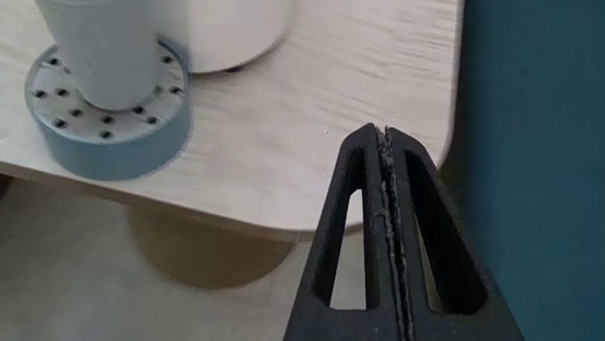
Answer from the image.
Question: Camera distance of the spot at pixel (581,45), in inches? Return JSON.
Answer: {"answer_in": 42.0}

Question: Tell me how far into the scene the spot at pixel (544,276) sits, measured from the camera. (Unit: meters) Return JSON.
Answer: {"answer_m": 0.769}

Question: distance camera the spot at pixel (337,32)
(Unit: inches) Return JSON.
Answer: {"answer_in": 22.4}

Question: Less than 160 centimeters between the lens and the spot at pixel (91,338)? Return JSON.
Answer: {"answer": true}

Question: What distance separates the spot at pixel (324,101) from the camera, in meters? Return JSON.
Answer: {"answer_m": 0.512}

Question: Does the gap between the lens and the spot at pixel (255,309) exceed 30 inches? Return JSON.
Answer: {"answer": true}

